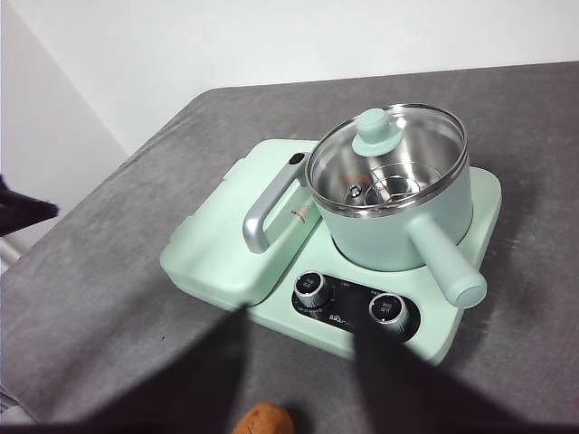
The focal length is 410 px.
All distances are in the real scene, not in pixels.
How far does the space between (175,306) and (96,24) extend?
975mm

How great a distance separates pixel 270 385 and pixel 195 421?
0.381 m

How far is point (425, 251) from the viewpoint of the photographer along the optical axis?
33.9 centimetres

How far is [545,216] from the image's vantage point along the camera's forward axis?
17.87 inches

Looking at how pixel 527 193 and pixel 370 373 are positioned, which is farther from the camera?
pixel 527 193

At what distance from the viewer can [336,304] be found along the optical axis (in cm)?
40.3

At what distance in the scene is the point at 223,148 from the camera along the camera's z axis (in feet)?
2.763

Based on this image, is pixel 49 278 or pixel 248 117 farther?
pixel 248 117

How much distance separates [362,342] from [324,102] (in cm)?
77.3

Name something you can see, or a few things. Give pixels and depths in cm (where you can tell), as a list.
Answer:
- wire rack (398, 190)
- lid (388, 160): 39.3 cm
- steamer (398, 221): 35.7 cm

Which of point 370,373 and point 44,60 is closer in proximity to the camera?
point 370,373

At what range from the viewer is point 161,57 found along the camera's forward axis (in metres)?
1.125

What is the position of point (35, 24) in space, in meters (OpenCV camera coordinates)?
(-0.841, -0.616, 1.311)

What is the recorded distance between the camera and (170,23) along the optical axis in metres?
1.010

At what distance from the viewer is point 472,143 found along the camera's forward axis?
1.902 feet

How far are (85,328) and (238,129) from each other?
0.483 meters

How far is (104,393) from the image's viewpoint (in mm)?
503

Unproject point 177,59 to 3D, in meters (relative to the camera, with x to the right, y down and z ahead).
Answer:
(-0.319, -0.420, 1.098)
